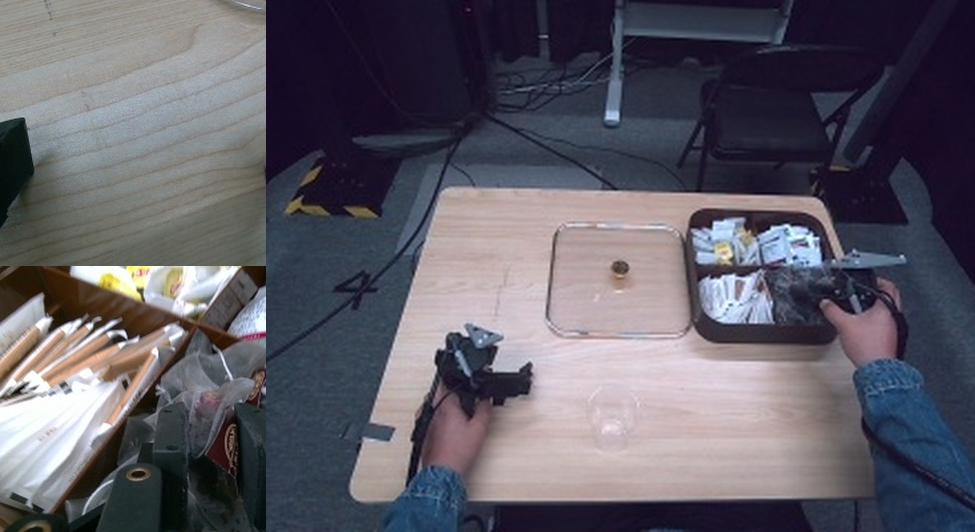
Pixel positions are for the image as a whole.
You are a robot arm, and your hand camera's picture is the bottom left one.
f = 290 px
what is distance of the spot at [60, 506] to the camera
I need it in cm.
It's about 11.8 cm away.
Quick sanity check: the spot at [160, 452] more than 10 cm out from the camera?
No.
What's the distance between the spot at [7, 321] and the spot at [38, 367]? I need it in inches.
About 1.3 in, straight-line.
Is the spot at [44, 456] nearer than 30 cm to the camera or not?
Yes.
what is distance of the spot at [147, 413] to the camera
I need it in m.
The camera is 0.139 m from the spot at [147, 413].
